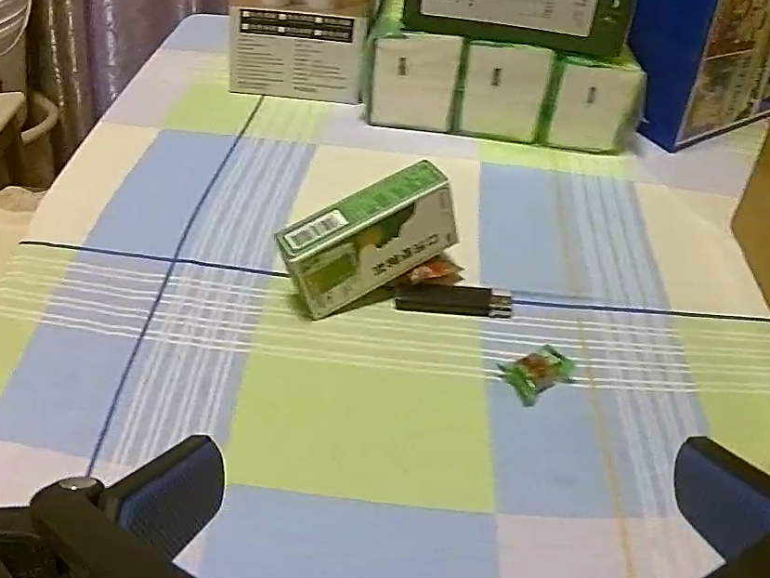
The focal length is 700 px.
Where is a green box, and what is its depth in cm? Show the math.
Location: (373, 235)
Opposite edges: (293, 278), (450, 199)
Size in the image = √((450 - 293)² + (278 - 199)²) = 176 px
Actual size ≈ 11.4 cm
Depth = focal length · actual size / size in the image = 700 · 11.4 / 176 = 45.3 cm
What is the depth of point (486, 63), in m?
0.599
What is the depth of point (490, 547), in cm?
33.6
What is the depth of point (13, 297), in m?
0.410
